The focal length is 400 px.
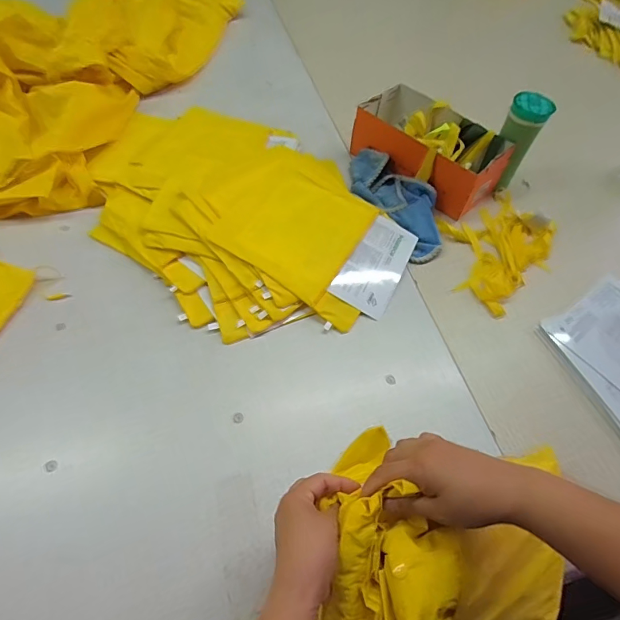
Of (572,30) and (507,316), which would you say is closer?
(507,316)

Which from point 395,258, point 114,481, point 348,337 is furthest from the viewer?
point 395,258

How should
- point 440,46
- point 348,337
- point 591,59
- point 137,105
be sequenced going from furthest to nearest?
point 440,46 > point 591,59 > point 137,105 > point 348,337

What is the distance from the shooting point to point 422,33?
1.925m

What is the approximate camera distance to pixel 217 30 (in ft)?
4.104

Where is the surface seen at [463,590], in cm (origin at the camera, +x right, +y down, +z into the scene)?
(14.0, 25.5, 36.7)

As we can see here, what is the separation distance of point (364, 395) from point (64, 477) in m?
0.427

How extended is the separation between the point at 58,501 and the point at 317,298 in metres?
0.459

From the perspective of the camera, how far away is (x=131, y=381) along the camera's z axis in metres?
0.624

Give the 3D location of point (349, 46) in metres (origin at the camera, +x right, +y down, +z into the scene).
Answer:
(0.211, -1.396, 2.141)

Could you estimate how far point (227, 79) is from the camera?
1101 millimetres

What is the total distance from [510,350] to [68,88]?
3.472 feet

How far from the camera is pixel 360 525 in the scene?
0.366 metres

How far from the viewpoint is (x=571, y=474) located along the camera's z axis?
0.587 m

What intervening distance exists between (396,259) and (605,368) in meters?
0.387

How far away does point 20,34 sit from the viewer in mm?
887

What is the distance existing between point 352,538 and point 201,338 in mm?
392

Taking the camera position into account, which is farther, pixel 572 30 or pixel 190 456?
pixel 572 30

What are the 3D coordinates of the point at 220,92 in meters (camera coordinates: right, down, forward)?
(-0.237, -0.575, 1.068)

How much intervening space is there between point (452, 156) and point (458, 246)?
21.9 centimetres

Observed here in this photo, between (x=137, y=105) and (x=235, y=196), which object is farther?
(x=137, y=105)

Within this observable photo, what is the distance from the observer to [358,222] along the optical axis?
76.5 cm

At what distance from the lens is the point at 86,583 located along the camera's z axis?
1.577 ft
